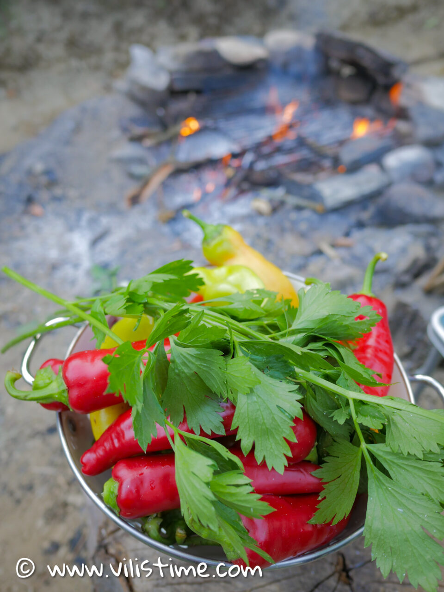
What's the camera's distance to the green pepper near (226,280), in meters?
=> 0.464 m from the camera.
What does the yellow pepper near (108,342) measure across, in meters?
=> 0.050 m wide.
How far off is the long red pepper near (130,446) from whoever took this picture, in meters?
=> The long red pepper near (130,446) sits about 0.367 m away.
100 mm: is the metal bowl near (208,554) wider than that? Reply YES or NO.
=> YES
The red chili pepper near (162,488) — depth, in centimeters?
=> The camera is 35.5 cm from the red chili pepper near (162,488).
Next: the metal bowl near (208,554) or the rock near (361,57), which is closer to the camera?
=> The metal bowl, by the look of it.
